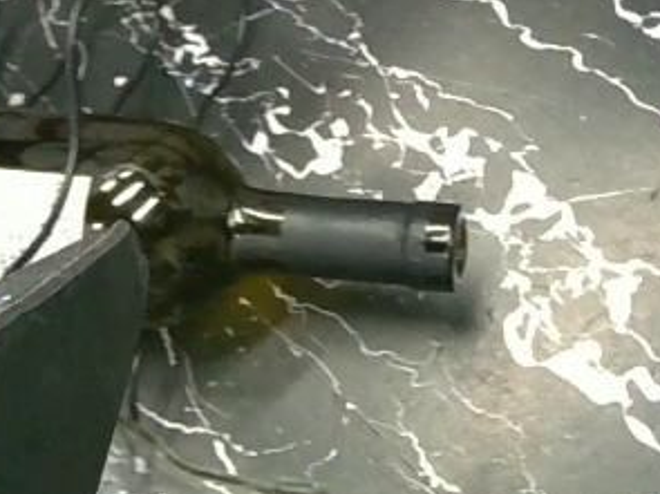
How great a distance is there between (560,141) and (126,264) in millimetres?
253

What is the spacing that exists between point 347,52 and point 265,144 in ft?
0.171

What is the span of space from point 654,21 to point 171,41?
0.208 m

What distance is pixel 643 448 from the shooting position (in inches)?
13.10

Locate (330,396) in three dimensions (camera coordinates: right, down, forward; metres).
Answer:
(0.001, 0.054, 0.367)

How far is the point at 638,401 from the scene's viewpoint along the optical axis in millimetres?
338

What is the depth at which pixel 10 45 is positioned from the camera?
1.476ft

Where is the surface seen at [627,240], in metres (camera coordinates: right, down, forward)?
(0.111, -0.002, 0.354)

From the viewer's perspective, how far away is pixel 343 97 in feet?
1.313

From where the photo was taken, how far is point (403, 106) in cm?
39.2

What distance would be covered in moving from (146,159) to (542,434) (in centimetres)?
16.7

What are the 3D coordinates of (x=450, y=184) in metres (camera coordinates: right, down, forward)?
(0.048, -0.025, 0.377)

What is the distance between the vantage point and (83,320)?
134 mm

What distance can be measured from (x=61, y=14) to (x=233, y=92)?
98 millimetres

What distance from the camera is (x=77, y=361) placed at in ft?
0.433

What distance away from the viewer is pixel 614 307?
1.143 ft

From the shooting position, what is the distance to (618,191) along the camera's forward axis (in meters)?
0.359

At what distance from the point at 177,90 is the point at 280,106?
0.048m
